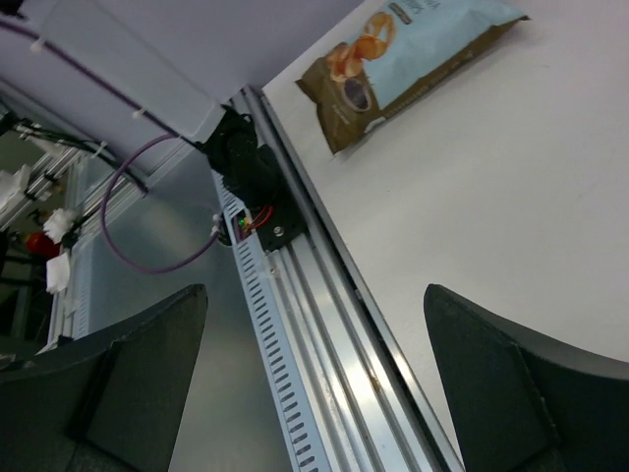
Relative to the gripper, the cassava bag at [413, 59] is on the right.
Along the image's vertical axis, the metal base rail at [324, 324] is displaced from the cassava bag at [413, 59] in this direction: down.
